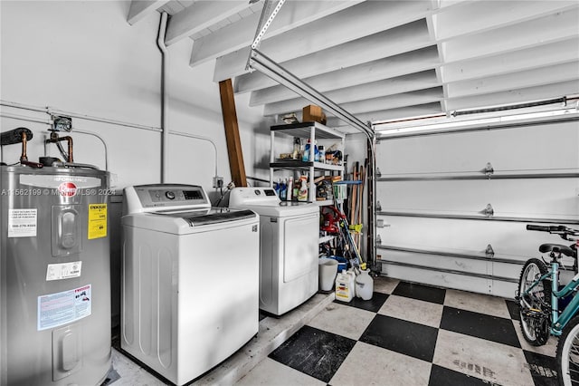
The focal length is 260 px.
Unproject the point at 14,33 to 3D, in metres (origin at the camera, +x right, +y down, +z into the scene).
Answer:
(-1.61, -0.93, 1.55)

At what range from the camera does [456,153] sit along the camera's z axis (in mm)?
3412

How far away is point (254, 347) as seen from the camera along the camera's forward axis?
1918 millimetres

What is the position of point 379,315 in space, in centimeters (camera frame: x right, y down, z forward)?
(89, 122, 263)

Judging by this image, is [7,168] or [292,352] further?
[292,352]

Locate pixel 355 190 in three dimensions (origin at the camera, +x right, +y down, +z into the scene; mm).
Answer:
(1058, -36, 4215)

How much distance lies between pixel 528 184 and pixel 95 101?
14.3 feet

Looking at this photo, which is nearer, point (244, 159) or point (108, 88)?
point (108, 88)

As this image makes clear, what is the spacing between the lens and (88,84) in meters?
1.88

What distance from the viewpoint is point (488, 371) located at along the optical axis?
72.4 inches

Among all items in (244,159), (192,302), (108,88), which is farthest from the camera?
(244,159)

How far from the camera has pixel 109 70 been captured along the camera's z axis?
1.98 m

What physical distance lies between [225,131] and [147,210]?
1446 mm

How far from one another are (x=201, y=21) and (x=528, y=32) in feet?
7.96

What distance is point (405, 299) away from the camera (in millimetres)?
3057

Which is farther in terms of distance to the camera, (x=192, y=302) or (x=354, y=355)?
(x=354, y=355)

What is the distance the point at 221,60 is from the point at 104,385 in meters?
2.79

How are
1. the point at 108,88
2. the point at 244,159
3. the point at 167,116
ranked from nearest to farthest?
the point at 108,88 → the point at 167,116 → the point at 244,159

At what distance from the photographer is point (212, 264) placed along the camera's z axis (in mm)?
1609

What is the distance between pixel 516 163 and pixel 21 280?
437cm

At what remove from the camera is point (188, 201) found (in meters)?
2.13

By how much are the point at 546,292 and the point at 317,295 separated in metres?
1.90

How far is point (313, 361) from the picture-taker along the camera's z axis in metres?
1.92
